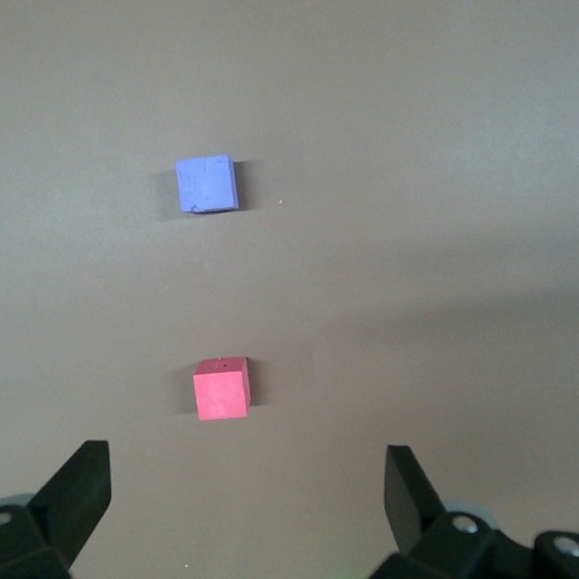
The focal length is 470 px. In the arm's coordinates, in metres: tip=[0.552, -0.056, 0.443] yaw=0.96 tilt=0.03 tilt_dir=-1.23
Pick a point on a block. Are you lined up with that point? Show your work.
Block: pixel (221, 380)
Where the gripper would land: (275, 304)
Offset right in the image ~ -0.066 m
Offset up in the image ~ -0.084 m
Image right, in the arm's axes = (cos(yaw), sin(yaw)) = (cos(0.96), sin(0.96)) = (0.574, 0.819)
Image up, in the arm's axes = (-sin(yaw), cos(yaw)) = (-0.819, 0.574)
Move = offset right * image right + offset up * image up = -0.066 * (0.574, 0.819) + (-0.084) * (-0.819, 0.574) = (0.031, -0.102) m
New position = tip + move = (0.552, -0.056) + (0.031, -0.102) = (0.583, -0.158) m
Length of the move = sqrt(0.031**2 + (-0.102)**2) = 0.107 m
Lined up (within 0.02 m)? 0.107 >= 0.02, so no
